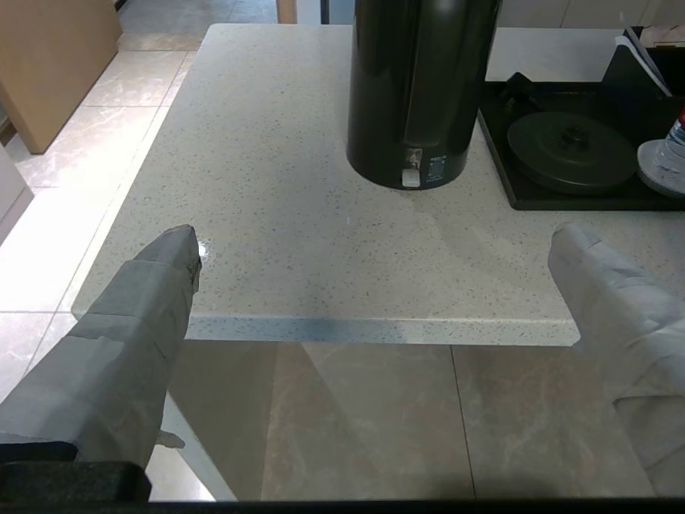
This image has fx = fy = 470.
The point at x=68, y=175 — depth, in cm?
183.1 centimeters
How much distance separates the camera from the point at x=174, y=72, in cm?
248.4 centimeters
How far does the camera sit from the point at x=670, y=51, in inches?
22.5 inches
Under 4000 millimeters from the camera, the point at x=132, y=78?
yes
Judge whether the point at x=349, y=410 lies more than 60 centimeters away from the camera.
yes
